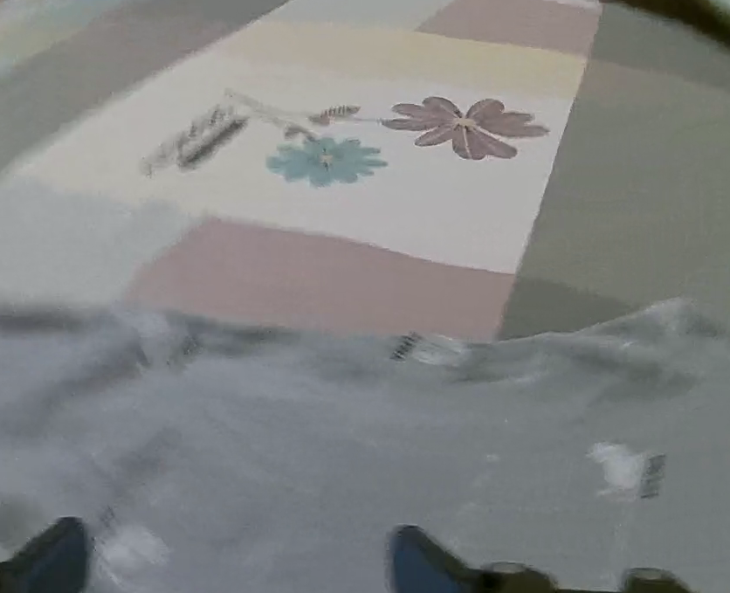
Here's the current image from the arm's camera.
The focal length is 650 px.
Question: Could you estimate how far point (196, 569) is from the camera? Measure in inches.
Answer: It's about 7.2 inches away.

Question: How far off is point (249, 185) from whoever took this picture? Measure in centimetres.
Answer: About 37.7 centimetres from the camera.

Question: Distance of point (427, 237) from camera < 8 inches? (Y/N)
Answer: N

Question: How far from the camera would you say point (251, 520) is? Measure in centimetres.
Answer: That's 19.5 centimetres.

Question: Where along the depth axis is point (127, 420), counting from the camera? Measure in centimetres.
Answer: 23.1 centimetres.

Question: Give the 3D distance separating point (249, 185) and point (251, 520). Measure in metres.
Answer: I'd say 0.230 metres.

